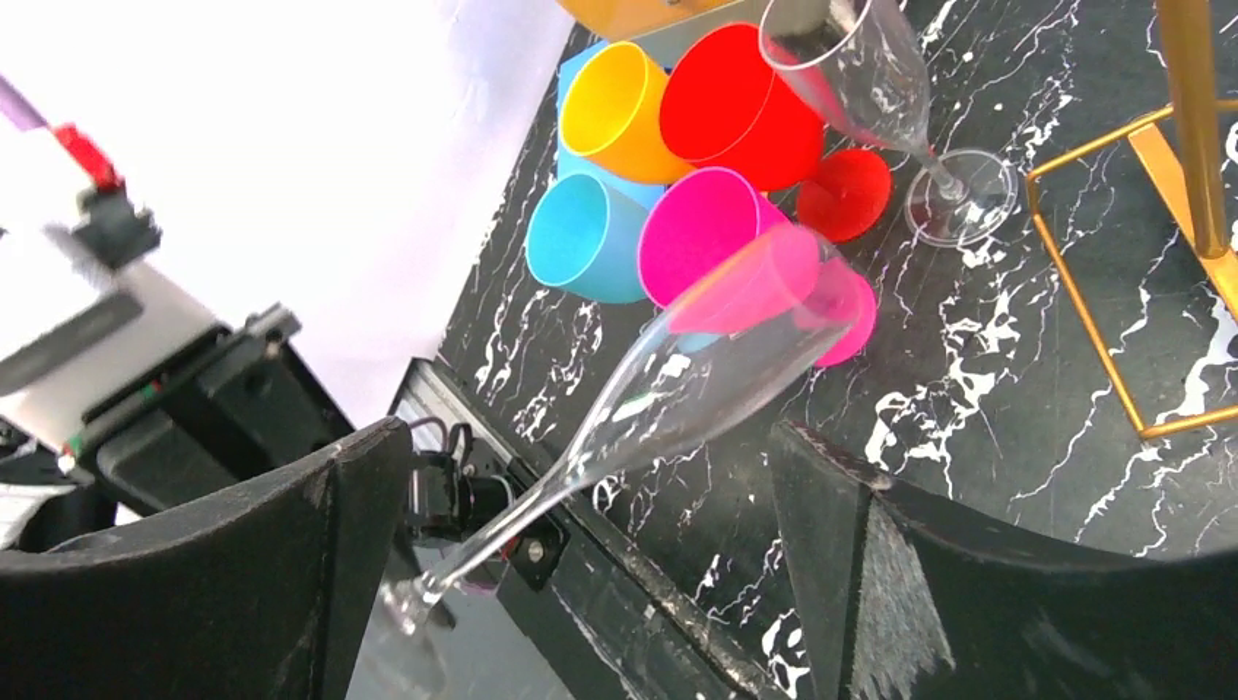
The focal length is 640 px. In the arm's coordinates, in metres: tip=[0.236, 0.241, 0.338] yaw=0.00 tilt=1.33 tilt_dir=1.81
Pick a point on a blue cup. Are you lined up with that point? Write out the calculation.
Blue cup: pixel (586, 222)
Going straight down, the gripper lands at: (985, 521)
Gap right in the image ≈ -0.192 m
Gap up in the image ≈ 0.224 m
Image right, in the arm's axes = (cos(yaw), sin(yaw)) = (cos(0.00), sin(0.00)) = (1.000, 0.000)
Image up, in the arm's axes = (-sin(yaw), cos(yaw)) = (0.000, 1.000)
Move = gap right * image right + gap up * image up = -0.192 * (1.000, 0.000) + 0.224 * (0.000, 1.000) = (-0.192, 0.224) m
Target = tip + move = (0.236, 0.241) + (-0.192, 0.224) = (0.044, 0.465) m
Length of the move = sqrt((-0.192)^2 + 0.224^2) = 0.295 m
Lined up (within 0.02 m)? 0.295 >= 0.02, so no
